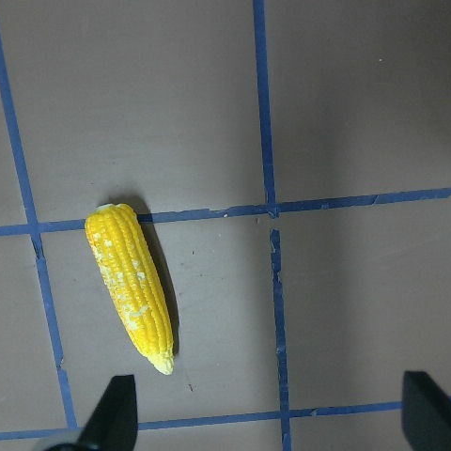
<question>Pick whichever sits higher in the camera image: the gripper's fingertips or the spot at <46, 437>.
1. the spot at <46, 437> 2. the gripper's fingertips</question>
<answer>2</answer>
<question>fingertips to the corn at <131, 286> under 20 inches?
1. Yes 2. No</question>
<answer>1</answer>
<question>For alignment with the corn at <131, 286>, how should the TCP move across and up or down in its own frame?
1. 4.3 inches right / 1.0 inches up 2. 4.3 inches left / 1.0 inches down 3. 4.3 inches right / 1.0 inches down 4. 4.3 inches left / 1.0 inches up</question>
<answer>2</answer>
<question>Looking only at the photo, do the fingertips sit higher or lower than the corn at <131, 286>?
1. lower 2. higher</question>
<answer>1</answer>
